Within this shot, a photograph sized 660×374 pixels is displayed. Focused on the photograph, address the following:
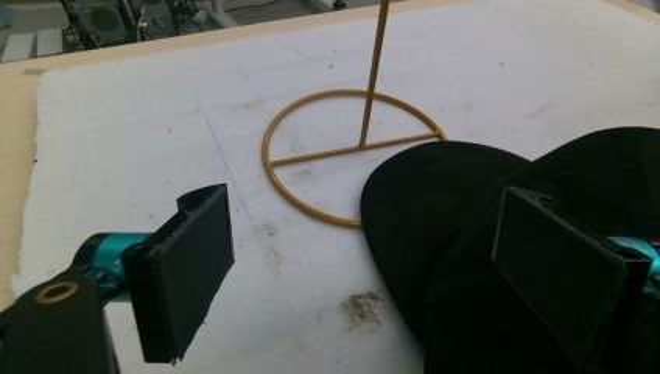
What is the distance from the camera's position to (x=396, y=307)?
0.197 m

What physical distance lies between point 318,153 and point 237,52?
0.186 m

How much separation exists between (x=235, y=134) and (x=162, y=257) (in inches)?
9.20

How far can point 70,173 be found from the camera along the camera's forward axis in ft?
0.805

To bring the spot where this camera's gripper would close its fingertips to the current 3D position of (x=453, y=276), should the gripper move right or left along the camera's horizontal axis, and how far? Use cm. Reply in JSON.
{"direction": "right", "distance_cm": 4.9}

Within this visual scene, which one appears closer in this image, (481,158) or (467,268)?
(467,268)

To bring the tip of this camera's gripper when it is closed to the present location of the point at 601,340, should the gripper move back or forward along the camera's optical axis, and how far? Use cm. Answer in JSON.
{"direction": "back", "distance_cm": 5.1}

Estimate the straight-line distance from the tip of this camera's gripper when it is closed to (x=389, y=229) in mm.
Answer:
117

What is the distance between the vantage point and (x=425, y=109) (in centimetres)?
33.2

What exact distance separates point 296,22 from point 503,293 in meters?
0.427

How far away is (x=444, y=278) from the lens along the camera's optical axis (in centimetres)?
16.4

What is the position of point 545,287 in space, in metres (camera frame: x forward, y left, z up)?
(0.076, -0.049, -0.023)

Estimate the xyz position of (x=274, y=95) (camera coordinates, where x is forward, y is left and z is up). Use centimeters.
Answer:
(32.5, 5.2, 8.7)

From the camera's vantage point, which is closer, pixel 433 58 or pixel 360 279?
pixel 360 279

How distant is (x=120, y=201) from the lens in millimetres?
232

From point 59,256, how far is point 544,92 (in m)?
0.470

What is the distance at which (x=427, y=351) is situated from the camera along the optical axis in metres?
0.165

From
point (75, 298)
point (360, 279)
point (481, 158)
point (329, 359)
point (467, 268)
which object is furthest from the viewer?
point (481, 158)

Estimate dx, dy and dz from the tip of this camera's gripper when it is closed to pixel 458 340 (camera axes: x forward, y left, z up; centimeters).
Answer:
(4.1, -4.9, -6.4)

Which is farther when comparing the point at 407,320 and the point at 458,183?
the point at 458,183

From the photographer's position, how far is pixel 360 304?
19.7cm

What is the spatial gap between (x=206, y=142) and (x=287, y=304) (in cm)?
15.3

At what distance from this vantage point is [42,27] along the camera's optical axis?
4.986 ft

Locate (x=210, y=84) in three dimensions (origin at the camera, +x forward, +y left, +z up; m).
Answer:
(0.331, 0.116, 0.100)

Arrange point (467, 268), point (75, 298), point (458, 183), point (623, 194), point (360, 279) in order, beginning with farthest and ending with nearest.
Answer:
1. point (458, 183)
2. point (360, 279)
3. point (467, 268)
4. point (623, 194)
5. point (75, 298)

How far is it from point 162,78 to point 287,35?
0.520 ft

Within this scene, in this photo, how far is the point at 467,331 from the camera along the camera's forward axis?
0.151 meters
